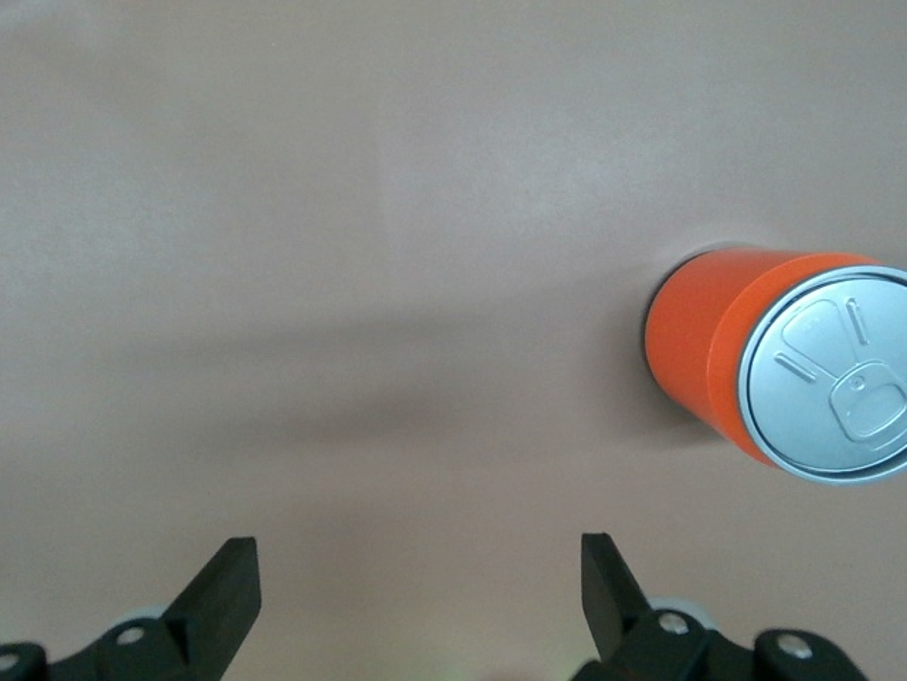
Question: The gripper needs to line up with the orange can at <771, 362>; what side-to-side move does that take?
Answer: 24.3 cm to the right, more or less.

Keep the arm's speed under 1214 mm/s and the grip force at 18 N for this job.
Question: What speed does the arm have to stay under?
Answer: 1214 mm/s

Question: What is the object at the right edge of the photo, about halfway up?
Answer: An orange can

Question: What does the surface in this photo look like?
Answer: It is a plain, smooth, greyish-beige surface with soft reflections and shadows.

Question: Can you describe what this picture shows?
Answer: An orange can with a silvery pull-tab lid is on a plain greyish-beige surface, with two black gripper fingers at the bottom of the view.

